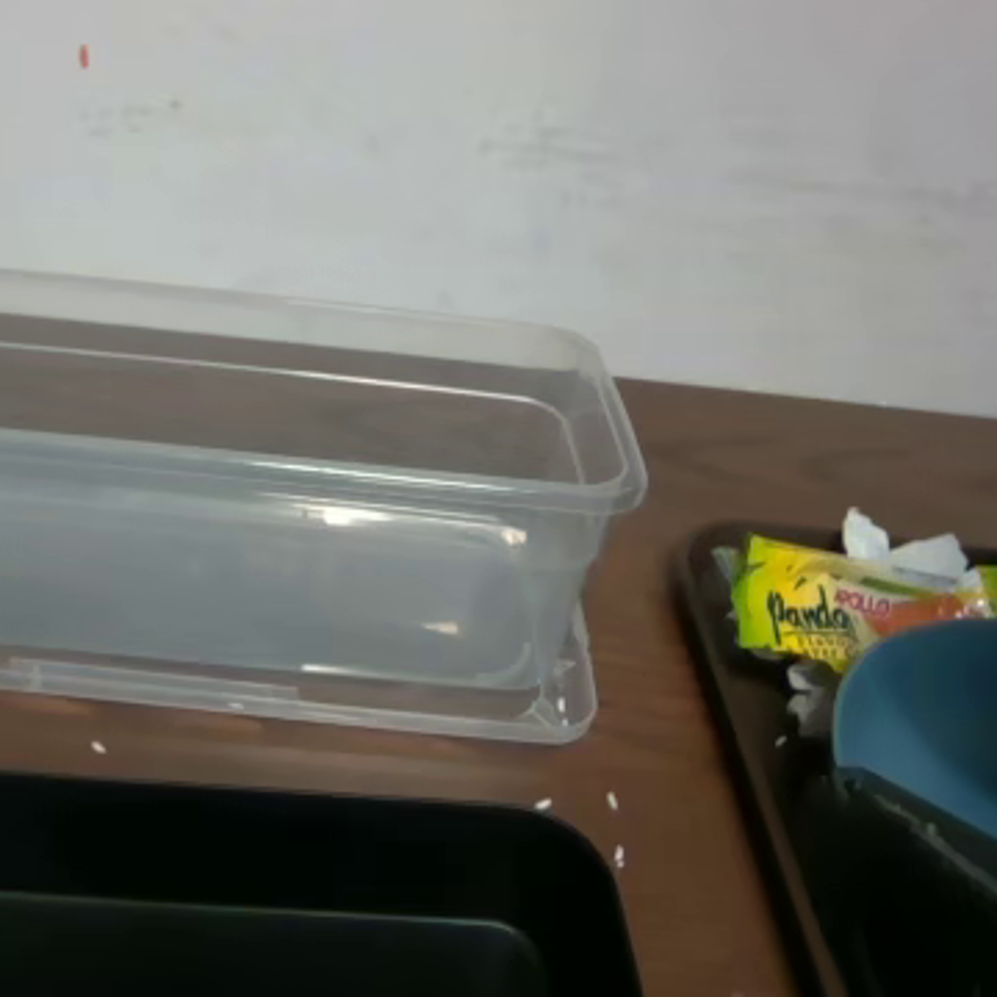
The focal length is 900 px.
**Question:** to point at the black tray at (159, 887) how must the gripper move in left right and up down
Measure in cm.
**Answer:** Left: 6.3 centimetres, down: 13.9 centimetres.

**Question:** What distance along the pointing axis separates the jaws from the black tray at (159, 887)? Measure in cm.
**Answer:** 11.0 centimetres.

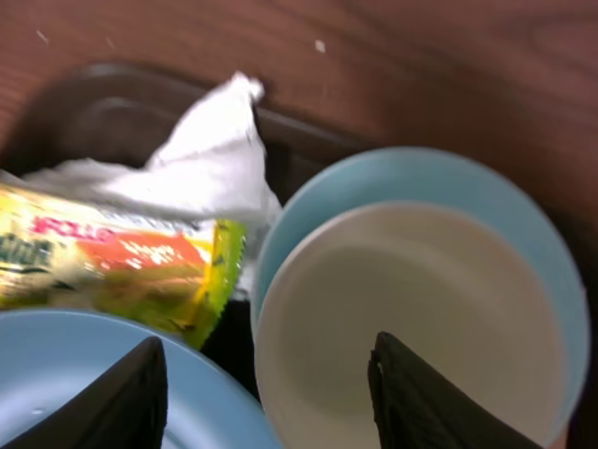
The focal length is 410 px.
**Question:** to point at the light-blue bowl at (427, 175) how must the gripper move in left right and up down
Measure in cm.
**Answer:** Right: 6.5 centimetres, up: 2.2 centimetres.

**Question:** What distance along the pointing axis separates the jaws from the light-blue bowl at (427, 175)? Measure in cm.
**Answer:** 8.2 centimetres.

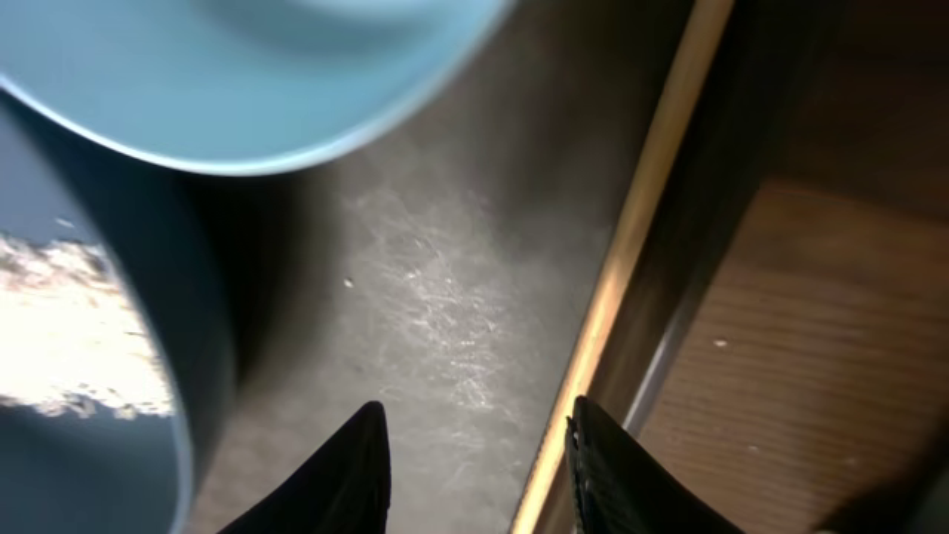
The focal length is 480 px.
**Question:** to point at the light-blue bowl at (235, 88) how must the gripper move in left right and up down
Measure in cm.
**Answer:** Left: 4.7 centimetres, up: 6.3 centimetres.

**Question:** What distance along the pointing axis separates the jaws from the light-blue bowl at (235, 88)? Measure in cm.
**Answer:** 2.9 centimetres.

